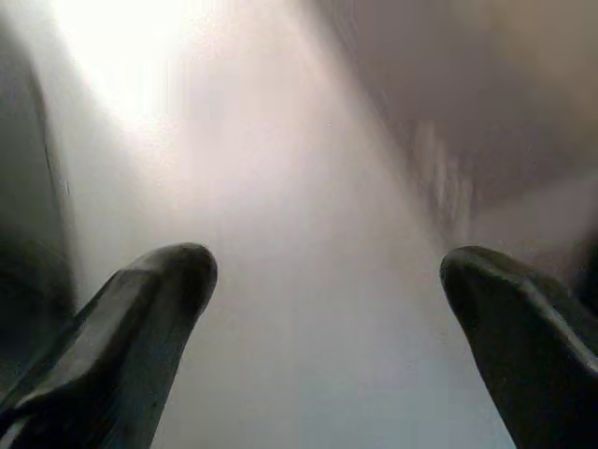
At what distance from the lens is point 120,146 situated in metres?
0.796

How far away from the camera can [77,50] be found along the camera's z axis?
86.3 cm

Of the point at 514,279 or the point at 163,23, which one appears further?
the point at 163,23

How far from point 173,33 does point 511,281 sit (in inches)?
39.77

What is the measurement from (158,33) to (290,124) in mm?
406

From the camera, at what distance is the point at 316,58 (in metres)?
0.899

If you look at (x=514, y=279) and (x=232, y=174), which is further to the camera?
(x=232, y=174)

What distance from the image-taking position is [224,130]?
0.812 metres

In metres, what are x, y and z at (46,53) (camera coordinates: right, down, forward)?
(-0.585, -0.388, 0.856)

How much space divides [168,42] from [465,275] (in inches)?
38.44

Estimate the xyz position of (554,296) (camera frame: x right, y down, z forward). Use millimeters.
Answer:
(46, 13, 67)

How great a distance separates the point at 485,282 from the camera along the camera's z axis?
81 mm

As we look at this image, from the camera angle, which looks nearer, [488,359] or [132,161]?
[488,359]

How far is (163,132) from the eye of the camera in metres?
0.806

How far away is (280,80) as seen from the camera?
0.866 meters

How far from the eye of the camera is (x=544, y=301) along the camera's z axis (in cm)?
6.6

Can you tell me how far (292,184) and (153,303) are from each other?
2.367 ft

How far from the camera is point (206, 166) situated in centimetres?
78.4

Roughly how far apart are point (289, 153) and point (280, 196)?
0.335 ft

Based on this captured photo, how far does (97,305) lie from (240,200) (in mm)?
705

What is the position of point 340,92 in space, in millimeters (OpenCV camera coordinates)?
(96, -300, 868)
